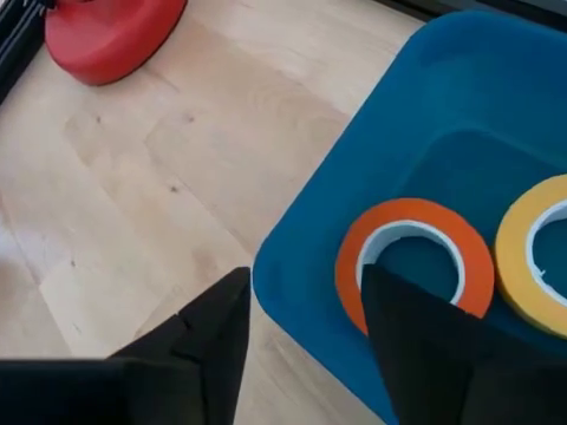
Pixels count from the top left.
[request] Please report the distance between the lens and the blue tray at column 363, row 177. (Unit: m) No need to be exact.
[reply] 0.17
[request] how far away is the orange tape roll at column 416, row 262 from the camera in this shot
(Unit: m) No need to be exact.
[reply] 0.18
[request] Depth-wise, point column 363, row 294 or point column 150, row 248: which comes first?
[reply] point column 363, row 294
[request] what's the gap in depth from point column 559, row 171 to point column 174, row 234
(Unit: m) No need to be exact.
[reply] 0.08
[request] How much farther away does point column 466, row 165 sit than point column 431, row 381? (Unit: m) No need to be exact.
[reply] 0.11
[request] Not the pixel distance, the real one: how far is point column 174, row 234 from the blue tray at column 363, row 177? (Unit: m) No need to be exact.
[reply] 0.13
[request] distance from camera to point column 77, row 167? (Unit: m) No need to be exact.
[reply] 0.31
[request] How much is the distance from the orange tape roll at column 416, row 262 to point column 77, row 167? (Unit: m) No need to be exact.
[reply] 0.27
